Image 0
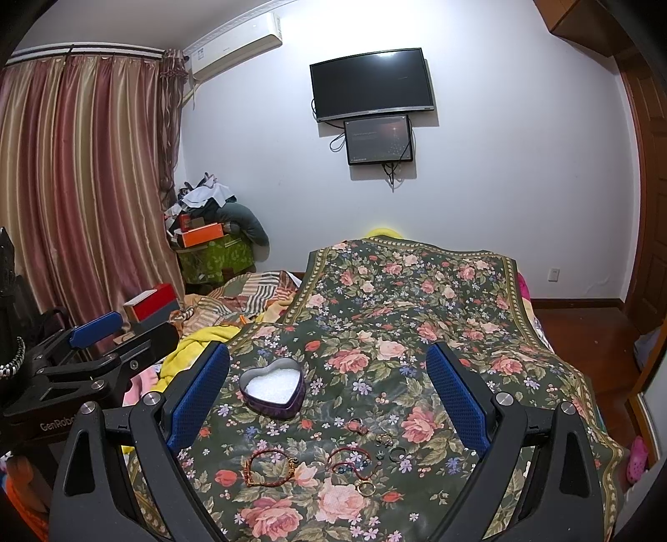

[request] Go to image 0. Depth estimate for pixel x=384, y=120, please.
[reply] about 1.26 meters
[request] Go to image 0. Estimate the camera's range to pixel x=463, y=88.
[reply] about 1.06 meters
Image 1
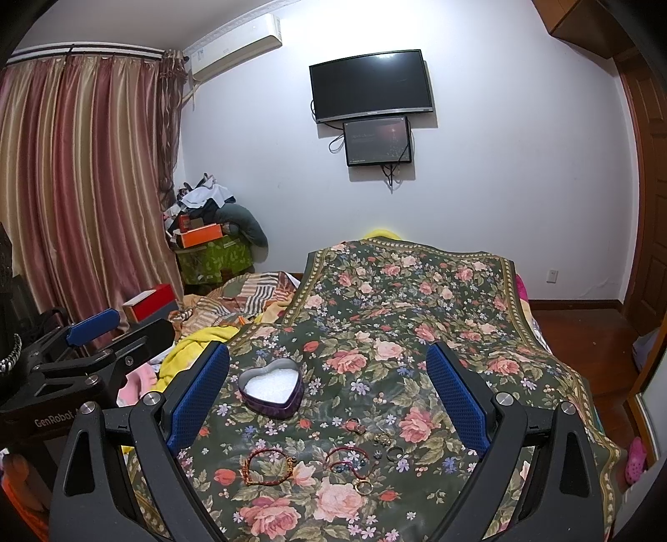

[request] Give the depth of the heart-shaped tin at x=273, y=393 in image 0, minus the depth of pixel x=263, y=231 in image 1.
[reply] -1.55 meters
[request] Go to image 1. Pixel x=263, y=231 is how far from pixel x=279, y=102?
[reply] about 0.97 meters
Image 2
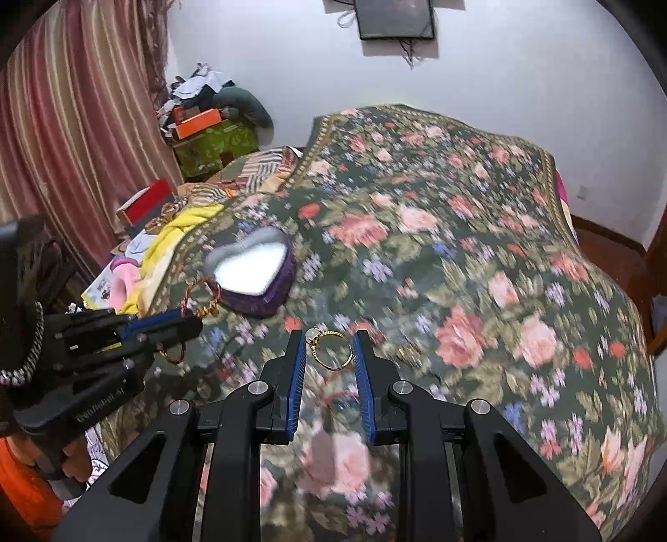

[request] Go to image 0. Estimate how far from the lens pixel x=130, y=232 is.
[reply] about 1.44 meters
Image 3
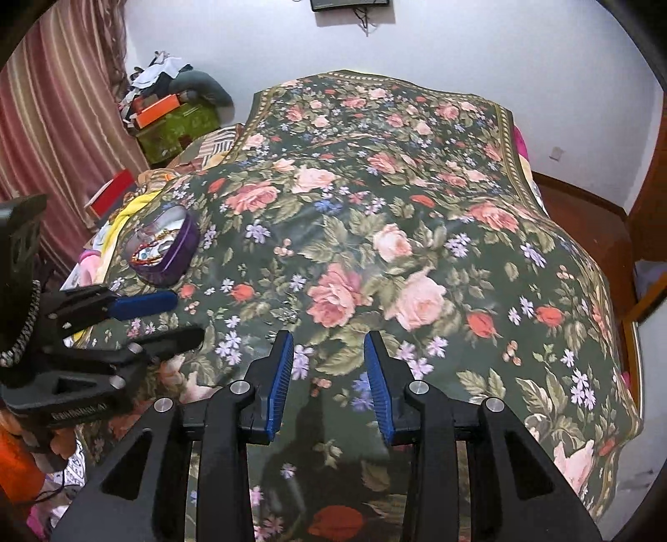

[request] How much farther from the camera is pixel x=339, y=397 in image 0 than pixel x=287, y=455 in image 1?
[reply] 0.08 meters
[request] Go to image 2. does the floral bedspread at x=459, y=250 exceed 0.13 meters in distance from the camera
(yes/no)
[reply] yes
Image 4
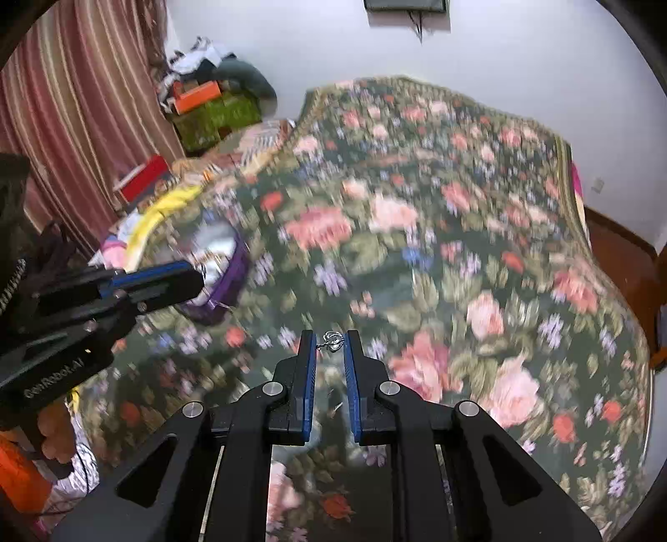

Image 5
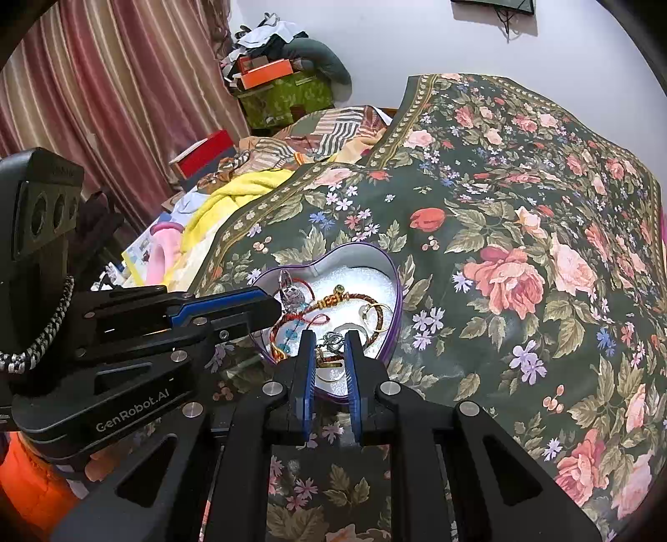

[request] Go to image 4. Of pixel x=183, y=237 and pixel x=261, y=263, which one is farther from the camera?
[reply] pixel x=183, y=237
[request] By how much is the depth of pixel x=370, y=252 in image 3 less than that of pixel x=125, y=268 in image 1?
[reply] 1.20 meters
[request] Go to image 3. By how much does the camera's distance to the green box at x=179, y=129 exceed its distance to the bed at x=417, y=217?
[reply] about 0.97 meters
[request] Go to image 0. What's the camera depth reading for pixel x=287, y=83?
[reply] about 1.41 meters
